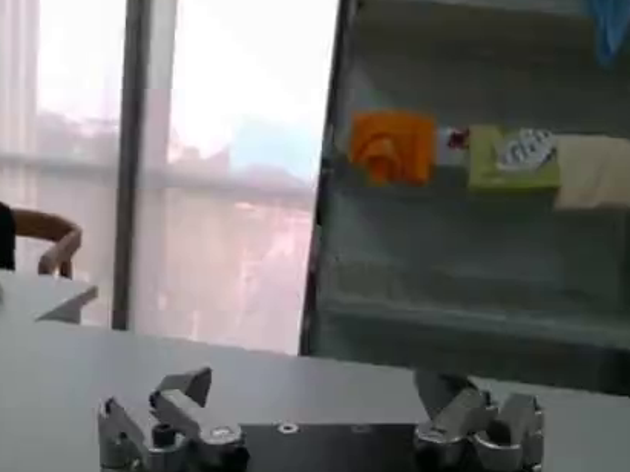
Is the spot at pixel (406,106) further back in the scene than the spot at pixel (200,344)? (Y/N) Y
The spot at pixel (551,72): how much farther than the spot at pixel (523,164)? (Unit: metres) Approximately 0.38 meters.
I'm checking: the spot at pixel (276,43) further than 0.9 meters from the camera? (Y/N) Y
